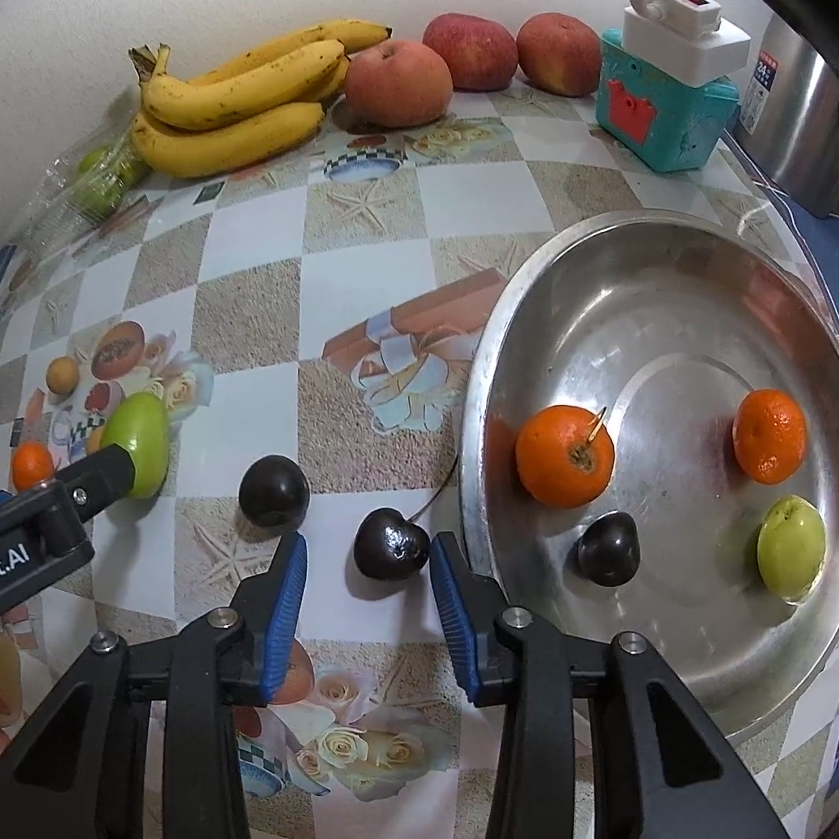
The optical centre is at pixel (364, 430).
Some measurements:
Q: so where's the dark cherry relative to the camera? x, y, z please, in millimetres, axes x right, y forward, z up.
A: (9, 135, -36)
